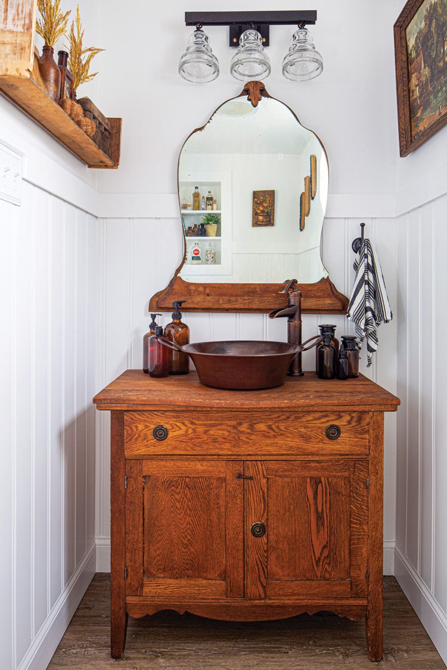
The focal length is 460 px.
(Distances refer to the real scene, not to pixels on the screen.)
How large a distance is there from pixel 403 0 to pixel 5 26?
1.60 meters

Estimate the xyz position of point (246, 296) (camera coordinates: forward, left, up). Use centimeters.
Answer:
(195, -10, 16)

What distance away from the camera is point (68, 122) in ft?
4.52

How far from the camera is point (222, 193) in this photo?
195cm

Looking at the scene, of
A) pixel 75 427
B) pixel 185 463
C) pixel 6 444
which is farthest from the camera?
pixel 75 427

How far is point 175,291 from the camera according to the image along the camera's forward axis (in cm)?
195

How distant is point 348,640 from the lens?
157 cm

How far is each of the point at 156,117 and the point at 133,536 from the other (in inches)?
64.9

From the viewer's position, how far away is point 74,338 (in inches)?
68.2

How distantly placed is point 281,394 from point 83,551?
1.08 m

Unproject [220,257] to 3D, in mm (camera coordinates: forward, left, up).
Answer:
(1950, 14, 328)

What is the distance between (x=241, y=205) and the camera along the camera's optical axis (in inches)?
76.6

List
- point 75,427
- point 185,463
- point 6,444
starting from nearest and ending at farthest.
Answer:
point 6,444 → point 185,463 → point 75,427

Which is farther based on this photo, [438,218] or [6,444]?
[438,218]

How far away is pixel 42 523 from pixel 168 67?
1.83 meters

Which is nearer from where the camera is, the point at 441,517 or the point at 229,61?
the point at 441,517

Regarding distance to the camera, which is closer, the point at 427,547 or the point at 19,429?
the point at 19,429

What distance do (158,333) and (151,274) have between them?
37 centimetres

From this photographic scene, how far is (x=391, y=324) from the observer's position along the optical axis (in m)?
1.96

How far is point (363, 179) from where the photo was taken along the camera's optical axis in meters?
1.96

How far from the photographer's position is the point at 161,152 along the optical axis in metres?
1.97

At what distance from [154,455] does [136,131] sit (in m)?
1.36

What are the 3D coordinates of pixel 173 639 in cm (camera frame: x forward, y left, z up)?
(157, 17, -104)
